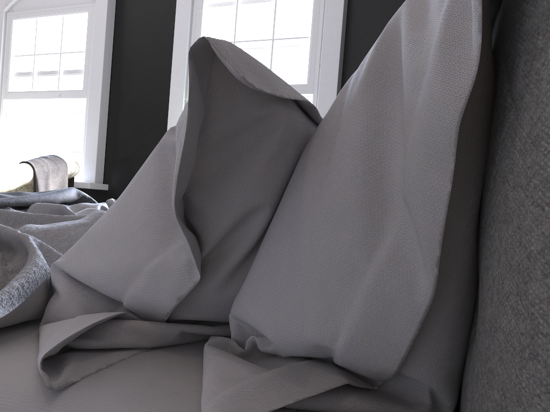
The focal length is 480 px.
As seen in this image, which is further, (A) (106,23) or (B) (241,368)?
(A) (106,23)

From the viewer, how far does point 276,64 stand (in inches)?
185

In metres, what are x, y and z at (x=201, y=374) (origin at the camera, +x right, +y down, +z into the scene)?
(-0.09, 0.20, 0.59)

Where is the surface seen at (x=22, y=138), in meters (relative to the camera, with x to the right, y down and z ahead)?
(-3.20, -0.98, 6.04)

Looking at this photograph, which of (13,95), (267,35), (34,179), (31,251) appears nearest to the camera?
(31,251)

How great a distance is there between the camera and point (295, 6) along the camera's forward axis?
4635 millimetres

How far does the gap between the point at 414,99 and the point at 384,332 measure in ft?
0.75

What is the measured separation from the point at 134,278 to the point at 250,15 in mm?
4658

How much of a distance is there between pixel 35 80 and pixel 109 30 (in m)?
1.23

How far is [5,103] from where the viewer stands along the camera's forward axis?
20.0 feet

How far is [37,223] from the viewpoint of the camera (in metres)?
1.40

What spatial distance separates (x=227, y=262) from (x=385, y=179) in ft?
0.85

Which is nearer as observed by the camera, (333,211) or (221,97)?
(333,211)

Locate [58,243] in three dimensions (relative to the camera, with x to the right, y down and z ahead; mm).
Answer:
(-496, 65, 1092)

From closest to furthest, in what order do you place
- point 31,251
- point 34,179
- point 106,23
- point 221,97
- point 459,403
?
point 221,97
point 459,403
point 31,251
point 34,179
point 106,23

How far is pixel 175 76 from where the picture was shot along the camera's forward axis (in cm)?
507

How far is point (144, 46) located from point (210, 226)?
5348mm

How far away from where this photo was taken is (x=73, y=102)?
226 inches

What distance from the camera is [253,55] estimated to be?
4.80m

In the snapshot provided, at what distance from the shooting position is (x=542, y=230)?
302 mm

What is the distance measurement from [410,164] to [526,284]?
16 centimetres

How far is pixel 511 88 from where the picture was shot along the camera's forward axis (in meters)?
0.38
